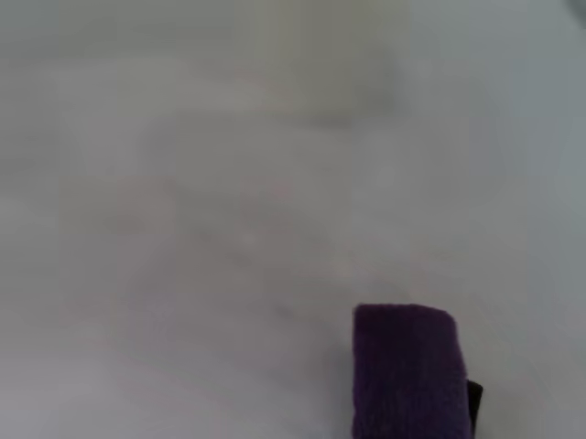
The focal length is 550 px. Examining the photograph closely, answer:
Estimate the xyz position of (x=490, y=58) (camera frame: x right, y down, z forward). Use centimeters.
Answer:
(11.1, -9.4, 32.4)

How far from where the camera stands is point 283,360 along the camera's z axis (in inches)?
8.01

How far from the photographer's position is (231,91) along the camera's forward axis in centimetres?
26.2

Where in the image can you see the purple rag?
[407,370]

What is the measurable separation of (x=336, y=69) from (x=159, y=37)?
8.8 cm

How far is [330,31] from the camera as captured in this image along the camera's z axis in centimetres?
29.9

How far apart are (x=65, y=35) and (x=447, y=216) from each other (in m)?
0.195

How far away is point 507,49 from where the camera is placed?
1.089 ft

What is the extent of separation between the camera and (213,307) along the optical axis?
0.682ft

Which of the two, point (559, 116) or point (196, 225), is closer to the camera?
point (196, 225)

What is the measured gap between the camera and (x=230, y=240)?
0.223 metres

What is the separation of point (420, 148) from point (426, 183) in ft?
0.068

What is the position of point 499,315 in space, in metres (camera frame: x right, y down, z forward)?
(0.084, 0.040, 0.234)

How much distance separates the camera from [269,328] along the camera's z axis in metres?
0.208

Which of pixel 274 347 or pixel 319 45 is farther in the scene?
pixel 319 45

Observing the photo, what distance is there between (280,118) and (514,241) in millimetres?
122

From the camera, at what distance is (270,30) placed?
28.7cm
